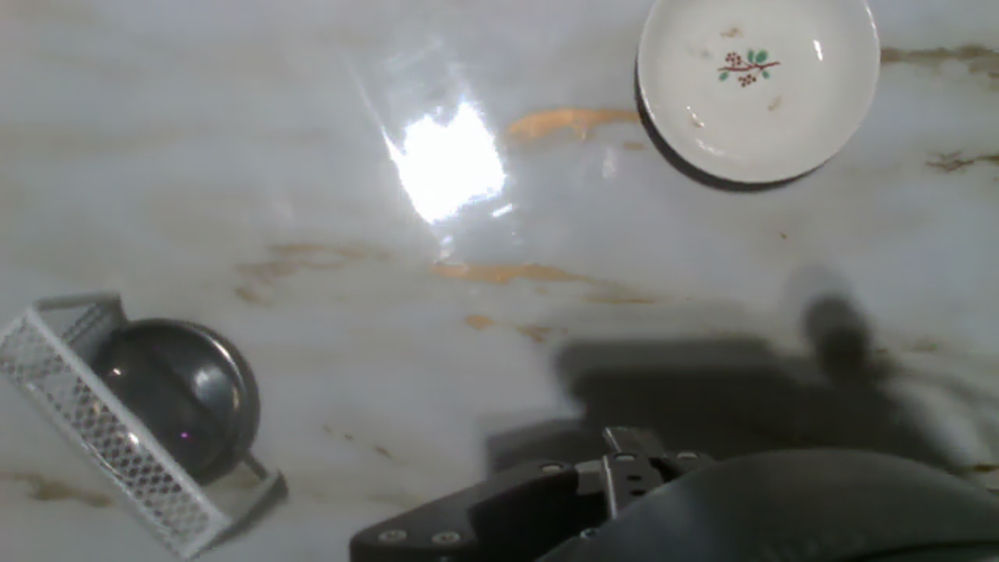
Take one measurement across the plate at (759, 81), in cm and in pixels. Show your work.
Actual span ≈ 10.1 cm
Edge pixels: (637, 95), (873, 95)
Span in the image = 873 − 637 = 236 px
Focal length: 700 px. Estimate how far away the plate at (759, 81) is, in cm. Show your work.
Depth = focal length × actual span ÷ span in the image = 700 × 10.1 ÷ 236 = 30.0 cm
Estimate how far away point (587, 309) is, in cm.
32.9
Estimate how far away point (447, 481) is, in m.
0.333
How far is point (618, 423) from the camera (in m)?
0.331
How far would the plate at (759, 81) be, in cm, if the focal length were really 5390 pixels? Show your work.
Depth = focal length × actual span ÷ span in the image = 5390 × 10.1 ÷ 236 = 230.7 cm
